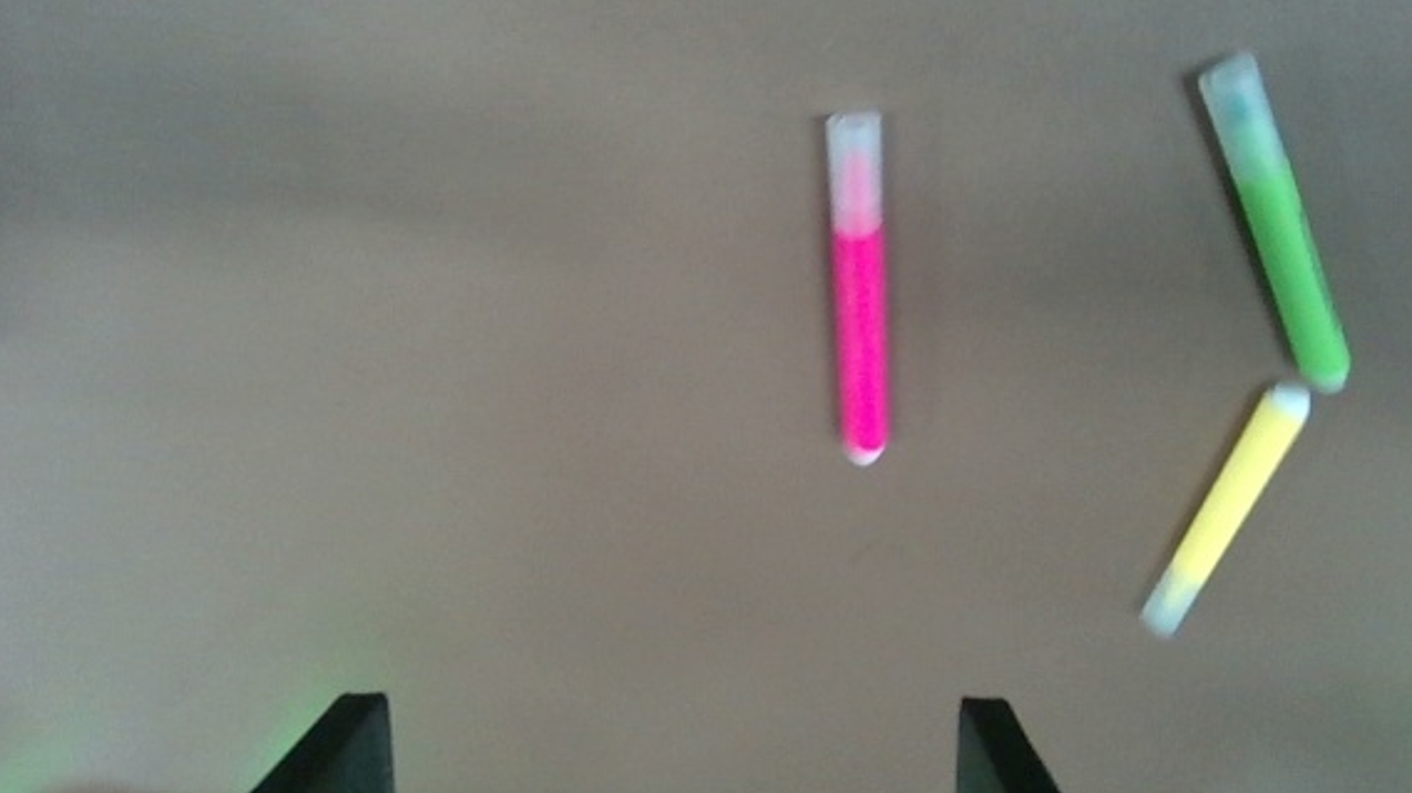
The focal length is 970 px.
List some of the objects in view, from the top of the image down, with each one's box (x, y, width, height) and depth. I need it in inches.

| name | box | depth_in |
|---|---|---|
| green marker | [1198, 52, 152, 341] | 10.8 |
| pink marker | [825, 112, 62, 353] | 11.3 |
| yellow marker | [1141, 383, 169, 253] | 13.7 |

